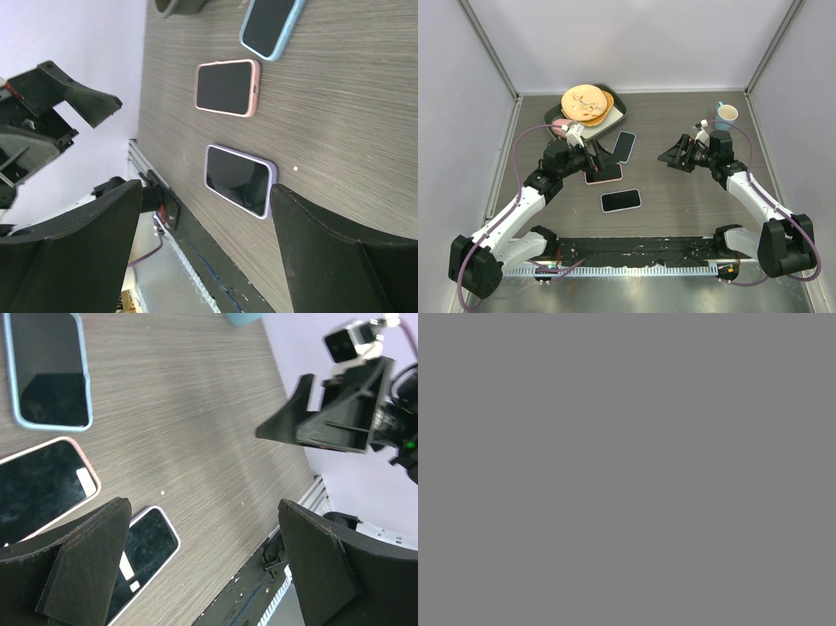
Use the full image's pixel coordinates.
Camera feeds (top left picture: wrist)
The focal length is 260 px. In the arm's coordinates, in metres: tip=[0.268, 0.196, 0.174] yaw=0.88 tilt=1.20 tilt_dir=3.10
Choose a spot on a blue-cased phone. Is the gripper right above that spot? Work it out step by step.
Blue-cased phone: at (271, 23)
Spot straight below the gripper: (353, 173)
Gap right in the picture ≈ -0.088 m
Gap up in the picture ≈ 0.168 m
Picture right, in the arm's axes = (cos(yaw), sin(yaw)) = (cos(0.88), sin(0.88)) = (0.637, 0.771)
Picture up, in the arm's axes = (-sin(yaw), cos(yaw)) = (-0.771, 0.637)
Move = gap right × picture right + gap up × picture up = -0.088 × (0.637, 0.771) + 0.168 × (-0.771, 0.637) = (-0.186, 0.039) m
Target = tip + move = (0.268, 0.196) + (-0.186, 0.039) = (0.082, 0.235) m
Distance to move = √((-0.186)² + 0.039²) = 0.190 m
Lined up (within 0.02 m)? 0.190 ≥ 0.02, so no
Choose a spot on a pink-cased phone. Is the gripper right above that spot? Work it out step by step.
Pink-cased phone: at (227, 88)
Spot straight below the gripper: (353, 173)
Gap right in the picture ≈ -0.176 m
Gap up in the picture ≈ 0.109 m
Picture right, in the arm's axes = (cos(yaw), sin(yaw)) = (cos(0.88), sin(0.88)) = (0.637, 0.771)
Picture up, in the arm's axes = (-sin(yaw), cos(yaw)) = (-0.771, 0.637)
Move = gap right × picture right + gap up × picture up = -0.176 × (0.637, 0.771) + 0.109 × (-0.771, 0.637) = (-0.196, -0.066) m
Target = tip + move = (0.268, 0.196) + (-0.196, -0.066) = (0.072, 0.130) m
Distance to move = √((-0.196)² + (-0.066)²) = 0.207 m
Lined up (within 0.02 m)? 0.207 ≥ 0.02, so no
